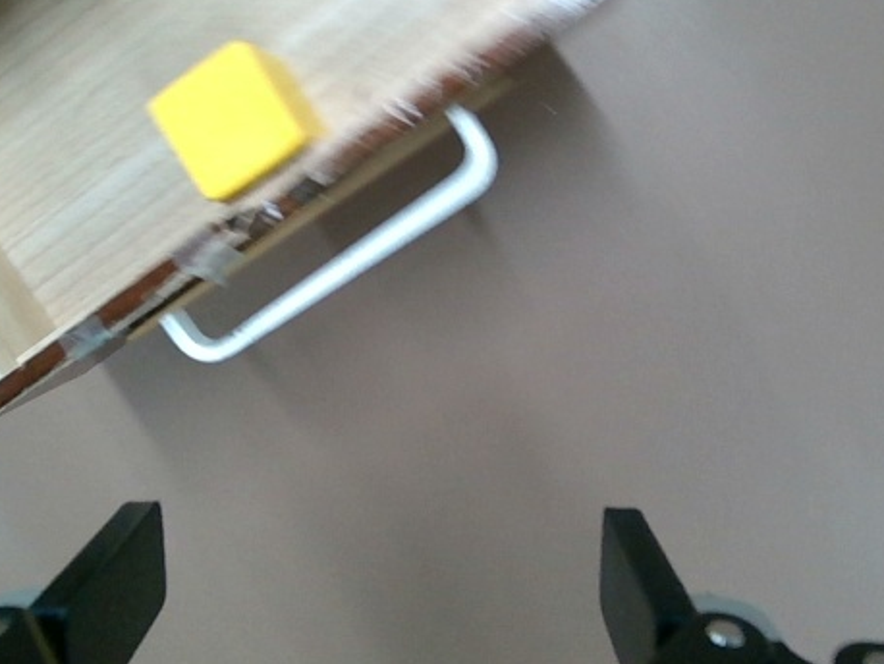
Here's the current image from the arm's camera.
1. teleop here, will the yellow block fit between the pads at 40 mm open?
No.
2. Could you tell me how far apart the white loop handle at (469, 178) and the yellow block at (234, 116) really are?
103 mm.
